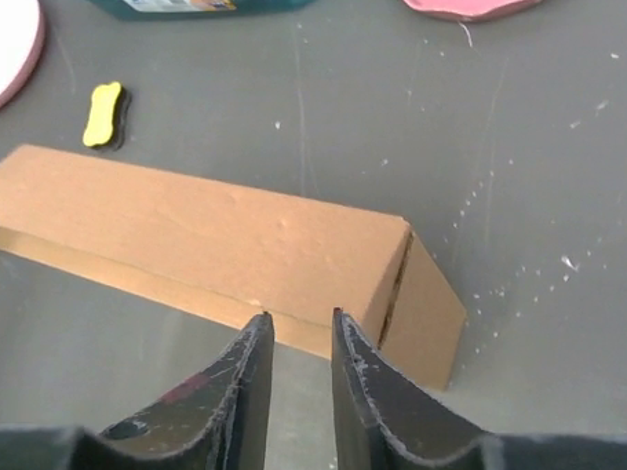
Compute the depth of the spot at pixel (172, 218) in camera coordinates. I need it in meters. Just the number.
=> 0.263
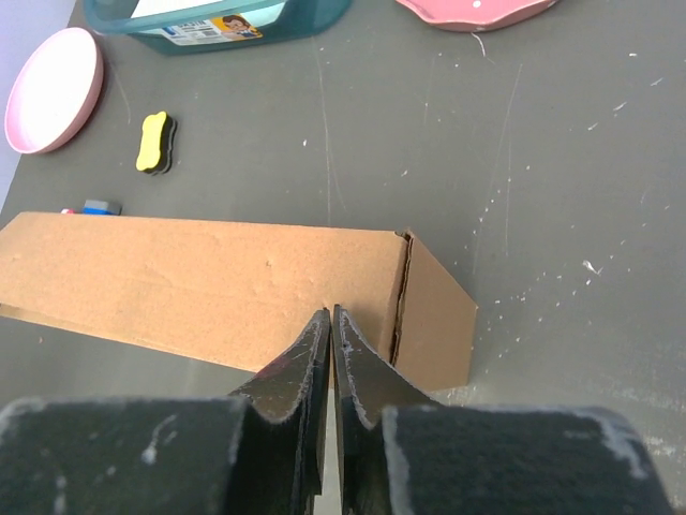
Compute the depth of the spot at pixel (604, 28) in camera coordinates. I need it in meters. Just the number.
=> 0.321
